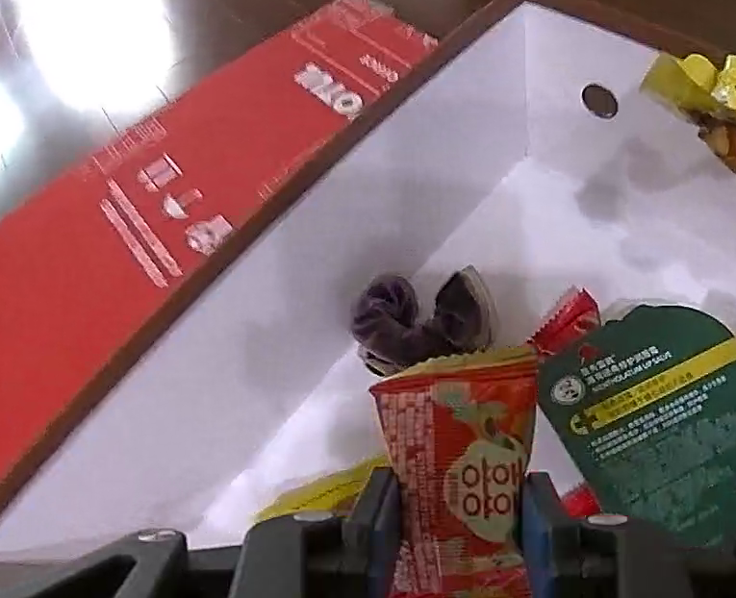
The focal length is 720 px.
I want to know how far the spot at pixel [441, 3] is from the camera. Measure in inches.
67.2 in.
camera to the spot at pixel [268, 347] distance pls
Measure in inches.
11.2 in.
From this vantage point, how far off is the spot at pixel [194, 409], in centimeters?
26.4 cm.
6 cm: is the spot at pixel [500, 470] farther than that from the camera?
Yes.
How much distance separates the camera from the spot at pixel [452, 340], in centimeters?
29.6 cm.
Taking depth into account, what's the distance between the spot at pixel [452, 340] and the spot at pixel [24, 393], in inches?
9.5 in.
